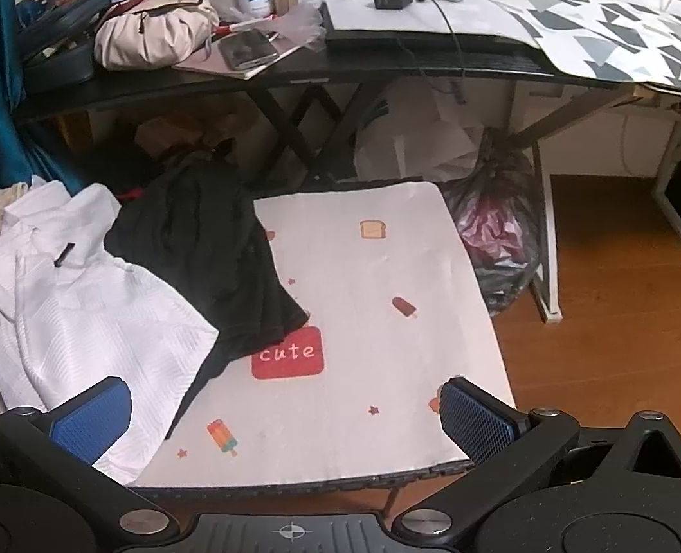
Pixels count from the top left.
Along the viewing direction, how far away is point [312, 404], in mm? About 564 millimeters.
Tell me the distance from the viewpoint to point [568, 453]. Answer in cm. 8.0 centimeters, roughly.
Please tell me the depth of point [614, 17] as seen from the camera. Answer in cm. The depth is 94.5 centimeters.
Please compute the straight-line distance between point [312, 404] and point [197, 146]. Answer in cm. Estimated: 78.7 centimeters.
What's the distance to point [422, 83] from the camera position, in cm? It's roughly 107.4 centimeters from the lens.
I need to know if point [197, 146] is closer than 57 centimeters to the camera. no
